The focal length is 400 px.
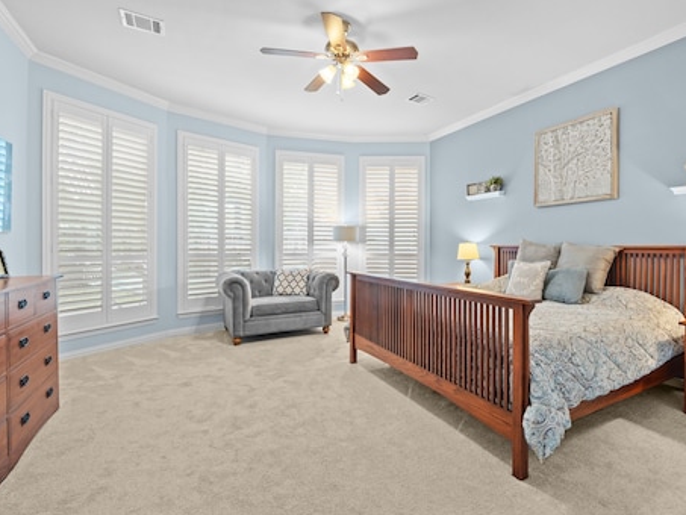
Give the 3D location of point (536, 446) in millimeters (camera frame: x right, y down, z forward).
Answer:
(919, 886, 1799)

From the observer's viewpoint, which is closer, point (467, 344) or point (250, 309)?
point (467, 344)

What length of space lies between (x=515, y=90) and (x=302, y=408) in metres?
3.82

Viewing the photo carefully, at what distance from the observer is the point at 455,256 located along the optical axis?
552cm

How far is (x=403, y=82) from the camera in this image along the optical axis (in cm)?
405

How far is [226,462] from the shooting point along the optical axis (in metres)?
2.15

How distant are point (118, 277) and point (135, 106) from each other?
1.88 m

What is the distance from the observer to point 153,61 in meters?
3.81

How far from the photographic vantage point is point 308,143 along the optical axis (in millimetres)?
5980

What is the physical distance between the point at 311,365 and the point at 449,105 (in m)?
3.39

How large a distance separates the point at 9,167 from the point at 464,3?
3667mm

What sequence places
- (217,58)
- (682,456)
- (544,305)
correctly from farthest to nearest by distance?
(217,58)
(544,305)
(682,456)

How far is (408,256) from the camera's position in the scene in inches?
238

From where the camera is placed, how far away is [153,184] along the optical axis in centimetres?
477

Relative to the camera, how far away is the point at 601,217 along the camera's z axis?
11.3 feet

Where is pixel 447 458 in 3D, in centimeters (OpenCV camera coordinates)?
(56, 106, 207)

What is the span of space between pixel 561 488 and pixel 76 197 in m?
4.58

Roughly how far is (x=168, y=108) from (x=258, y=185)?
55.1 inches

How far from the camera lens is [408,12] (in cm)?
280

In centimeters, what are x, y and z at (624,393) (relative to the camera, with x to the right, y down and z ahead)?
(179, 86, 236)

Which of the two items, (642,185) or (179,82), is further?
(179,82)

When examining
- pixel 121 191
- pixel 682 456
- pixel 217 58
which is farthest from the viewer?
pixel 121 191
